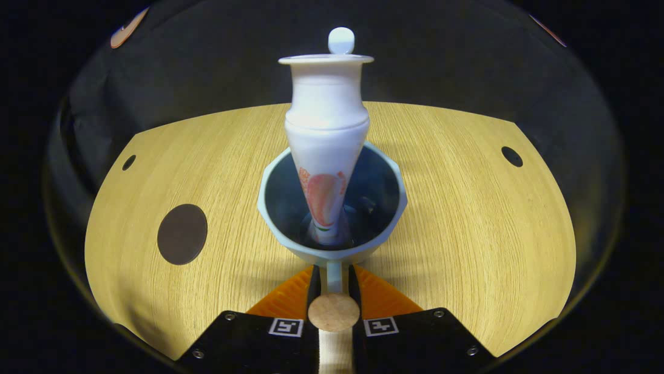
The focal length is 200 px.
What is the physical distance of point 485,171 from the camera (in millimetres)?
248

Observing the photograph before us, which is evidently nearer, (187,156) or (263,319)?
(263,319)

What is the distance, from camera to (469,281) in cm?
15.7

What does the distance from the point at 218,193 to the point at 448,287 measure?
320mm

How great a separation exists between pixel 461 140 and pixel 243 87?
42.2cm

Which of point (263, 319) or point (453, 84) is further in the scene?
point (453, 84)

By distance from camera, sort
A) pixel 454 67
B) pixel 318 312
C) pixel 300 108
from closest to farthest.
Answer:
pixel 300 108 → pixel 318 312 → pixel 454 67

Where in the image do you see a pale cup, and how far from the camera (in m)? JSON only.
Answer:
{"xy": [268, 203], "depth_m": 0.121}

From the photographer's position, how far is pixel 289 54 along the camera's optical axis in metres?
0.23

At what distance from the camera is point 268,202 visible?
0.396ft

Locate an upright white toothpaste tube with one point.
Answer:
(325, 136)

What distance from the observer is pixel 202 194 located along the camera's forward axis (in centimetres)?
23.9

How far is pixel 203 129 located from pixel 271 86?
18.2 centimetres

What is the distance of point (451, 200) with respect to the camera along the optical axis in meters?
0.22

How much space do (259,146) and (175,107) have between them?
0.949ft

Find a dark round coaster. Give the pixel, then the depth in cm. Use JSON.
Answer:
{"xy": [181, 234], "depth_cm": 20.2}

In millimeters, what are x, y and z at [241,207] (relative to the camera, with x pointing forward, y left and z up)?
(224, 114, -29)

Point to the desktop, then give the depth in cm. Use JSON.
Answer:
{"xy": [456, 215], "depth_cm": 21.0}

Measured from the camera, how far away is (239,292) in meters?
0.16

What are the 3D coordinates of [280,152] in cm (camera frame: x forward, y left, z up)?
(28.2, 7.7, 6.0)

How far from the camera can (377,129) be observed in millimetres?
306
